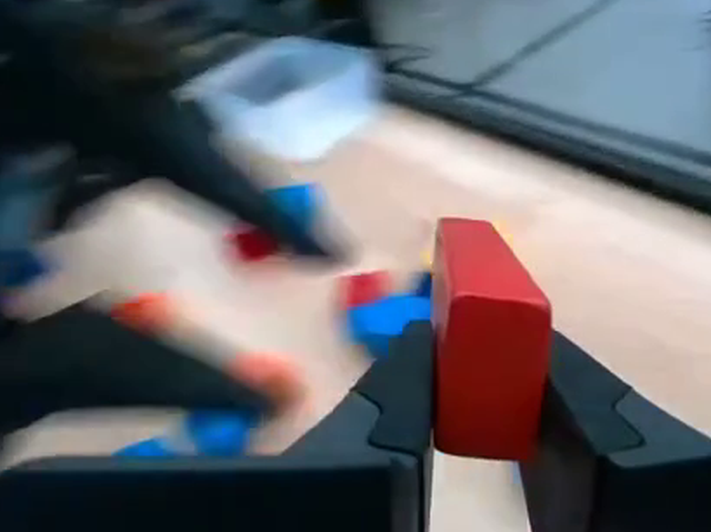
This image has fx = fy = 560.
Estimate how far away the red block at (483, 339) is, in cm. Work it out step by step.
Physical size ≈ 1.6 cm
Edges: (436, 339), (550, 339)
Apparent size = 550 - 436 = 114 px
Depth = focal length × physical size / apparent size = 560 × 1.6 / 114 = 7.9 cm
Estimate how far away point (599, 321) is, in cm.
34.9
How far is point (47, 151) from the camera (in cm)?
13.5
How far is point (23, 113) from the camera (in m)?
0.126
